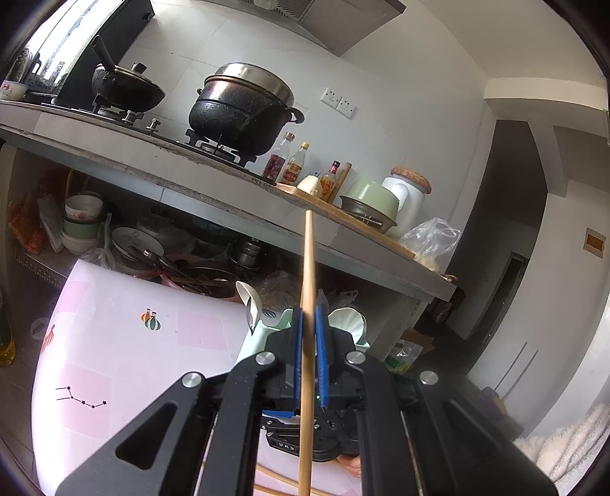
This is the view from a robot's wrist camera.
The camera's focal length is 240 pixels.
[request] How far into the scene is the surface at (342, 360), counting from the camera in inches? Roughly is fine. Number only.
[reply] 3
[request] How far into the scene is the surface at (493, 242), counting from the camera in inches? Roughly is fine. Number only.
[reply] 139
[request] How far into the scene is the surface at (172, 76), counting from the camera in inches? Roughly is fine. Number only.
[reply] 26
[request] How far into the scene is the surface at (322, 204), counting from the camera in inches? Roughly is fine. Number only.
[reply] 20
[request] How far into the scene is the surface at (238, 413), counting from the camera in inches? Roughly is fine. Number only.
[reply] 2
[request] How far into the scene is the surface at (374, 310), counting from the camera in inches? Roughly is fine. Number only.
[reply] 32
